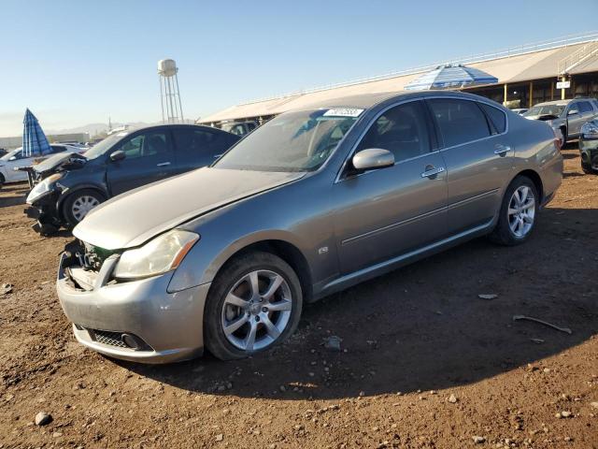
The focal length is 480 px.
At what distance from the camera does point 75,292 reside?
3182 mm

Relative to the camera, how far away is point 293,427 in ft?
8.24

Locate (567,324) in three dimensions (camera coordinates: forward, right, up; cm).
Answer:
(338, 188, -69)

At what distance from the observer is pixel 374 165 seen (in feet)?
11.5

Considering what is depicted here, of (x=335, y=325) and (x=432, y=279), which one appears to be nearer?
(x=335, y=325)

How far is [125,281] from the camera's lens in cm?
292

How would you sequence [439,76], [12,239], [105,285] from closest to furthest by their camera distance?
[105,285]
[12,239]
[439,76]

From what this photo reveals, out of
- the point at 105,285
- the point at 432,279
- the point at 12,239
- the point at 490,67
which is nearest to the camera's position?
the point at 105,285

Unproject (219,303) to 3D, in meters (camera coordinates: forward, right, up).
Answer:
(2.99, -0.49, -0.49)

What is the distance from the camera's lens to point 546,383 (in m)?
2.72

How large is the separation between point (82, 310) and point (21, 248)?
4.88m

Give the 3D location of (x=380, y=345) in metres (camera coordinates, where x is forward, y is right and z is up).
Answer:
(3.28, 0.55, -0.82)

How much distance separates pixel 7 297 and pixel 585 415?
4985mm

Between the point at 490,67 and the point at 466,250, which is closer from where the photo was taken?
the point at 466,250

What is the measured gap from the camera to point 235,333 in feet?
10.6

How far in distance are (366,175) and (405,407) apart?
1748mm

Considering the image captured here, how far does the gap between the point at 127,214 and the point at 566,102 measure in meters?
16.1

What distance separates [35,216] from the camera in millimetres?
7750

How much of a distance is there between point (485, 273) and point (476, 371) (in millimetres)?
1717

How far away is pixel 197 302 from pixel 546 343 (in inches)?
88.4

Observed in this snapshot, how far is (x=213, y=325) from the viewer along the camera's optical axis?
2.99m

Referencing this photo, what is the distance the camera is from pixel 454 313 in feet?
12.0
